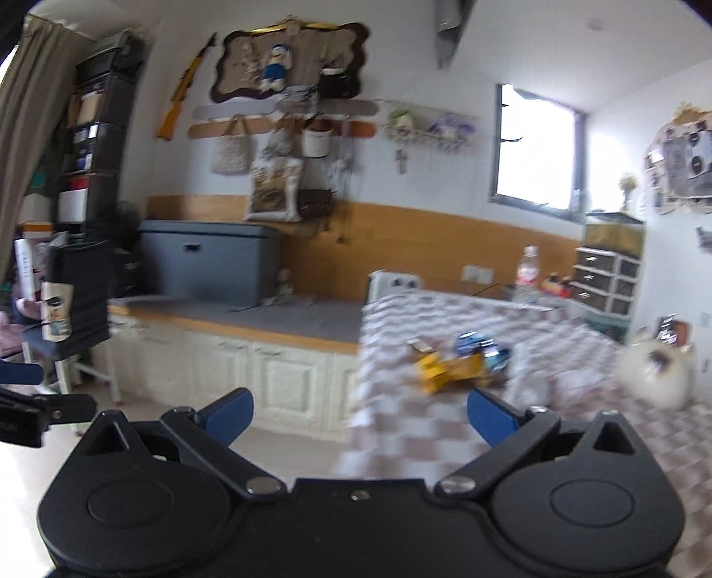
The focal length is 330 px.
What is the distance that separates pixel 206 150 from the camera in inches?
66.31

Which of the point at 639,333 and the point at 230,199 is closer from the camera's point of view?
the point at 639,333

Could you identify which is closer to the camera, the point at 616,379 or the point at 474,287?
the point at 616,379

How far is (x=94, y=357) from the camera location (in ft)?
4.626

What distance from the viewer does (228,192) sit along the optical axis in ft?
5.709

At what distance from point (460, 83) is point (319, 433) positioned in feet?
6.599

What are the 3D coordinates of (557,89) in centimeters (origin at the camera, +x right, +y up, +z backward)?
(114.3, 130.3, -138.6)

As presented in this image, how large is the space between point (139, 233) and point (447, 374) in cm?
172.1

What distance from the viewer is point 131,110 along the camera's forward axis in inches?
53.18

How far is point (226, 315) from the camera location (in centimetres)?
135.8

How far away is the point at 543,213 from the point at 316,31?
1756mm

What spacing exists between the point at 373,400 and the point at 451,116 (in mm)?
1704

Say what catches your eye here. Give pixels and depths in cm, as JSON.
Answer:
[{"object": "chair", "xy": [90, 296], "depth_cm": 106.3}, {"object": "plastic bottle", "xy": [528, 267], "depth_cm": 92.8}]

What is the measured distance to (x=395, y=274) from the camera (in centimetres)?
141.8

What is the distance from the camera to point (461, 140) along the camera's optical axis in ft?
5.128

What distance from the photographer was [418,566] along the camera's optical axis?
0.124 feet

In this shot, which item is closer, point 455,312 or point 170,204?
point 455,312

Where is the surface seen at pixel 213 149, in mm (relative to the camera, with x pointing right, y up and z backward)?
(-884, 939, -1640)
